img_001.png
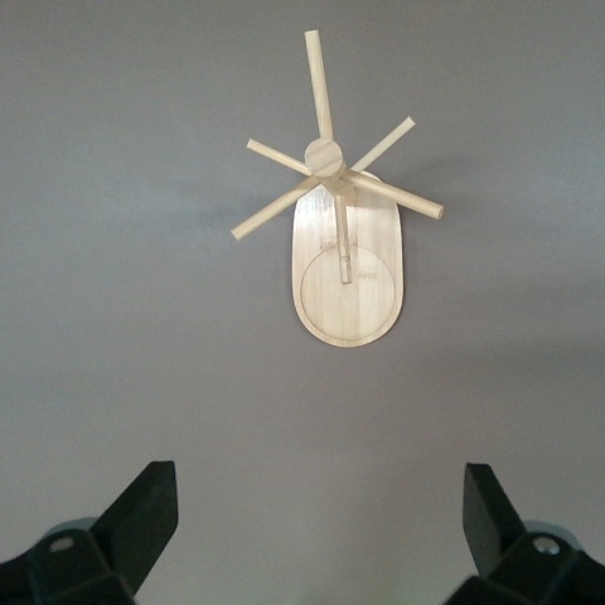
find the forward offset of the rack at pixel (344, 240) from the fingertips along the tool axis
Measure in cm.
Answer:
30 cm
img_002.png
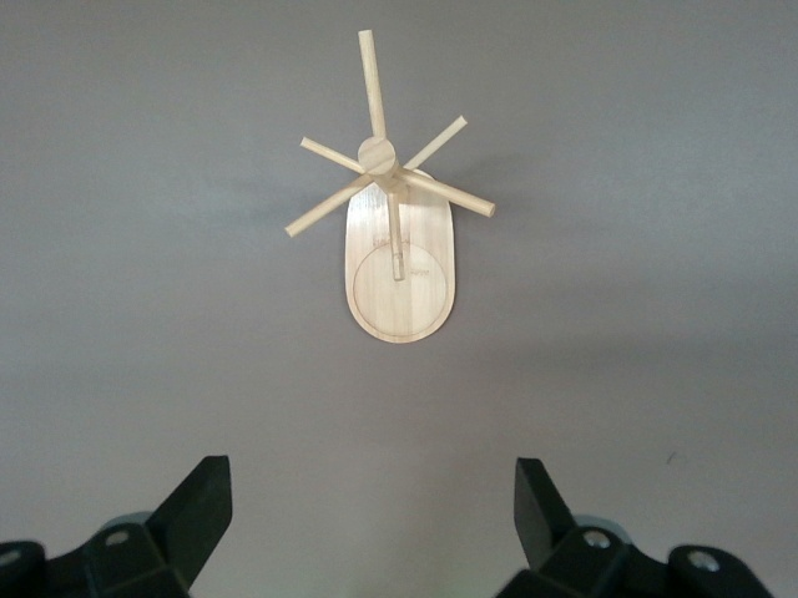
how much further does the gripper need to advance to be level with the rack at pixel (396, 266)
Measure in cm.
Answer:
27 cm
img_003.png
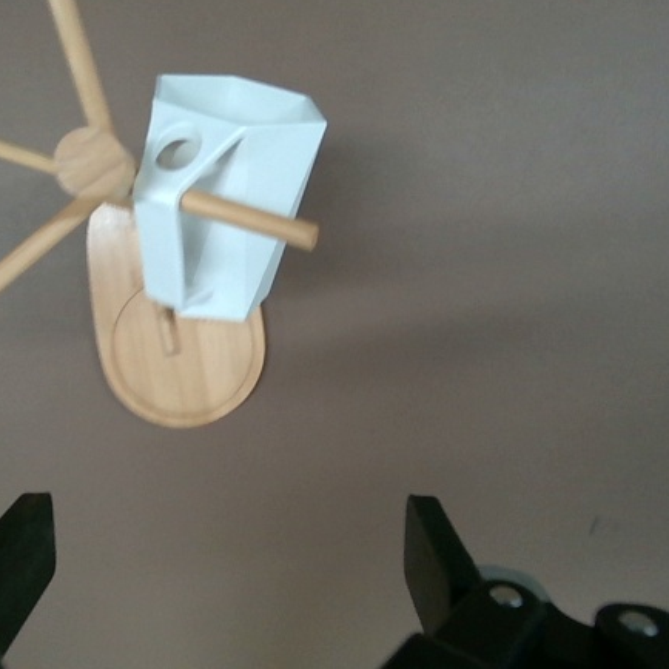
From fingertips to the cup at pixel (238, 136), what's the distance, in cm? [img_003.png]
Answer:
15 cm
